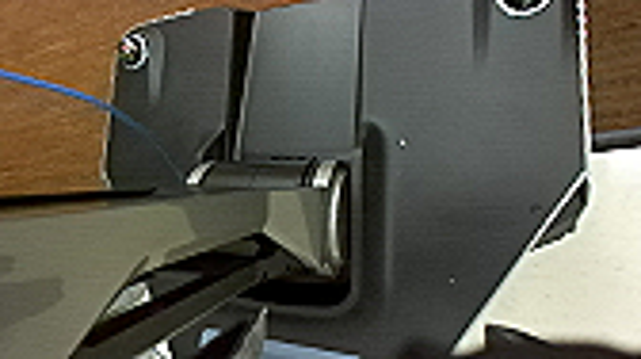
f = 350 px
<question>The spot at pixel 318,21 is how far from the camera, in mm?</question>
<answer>approximately 484 millimeters</answer>
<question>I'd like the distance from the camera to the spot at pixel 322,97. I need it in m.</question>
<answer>approximately 0.465 meters</answer>
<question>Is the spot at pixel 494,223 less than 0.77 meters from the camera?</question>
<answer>yes</answer>
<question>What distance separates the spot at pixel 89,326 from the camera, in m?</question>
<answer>approximately 0.142 meters</answer>
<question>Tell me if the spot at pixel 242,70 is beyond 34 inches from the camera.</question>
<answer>no</answer>
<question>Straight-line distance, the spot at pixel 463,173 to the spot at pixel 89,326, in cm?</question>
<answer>approximately 34.4 centimeters</answer>
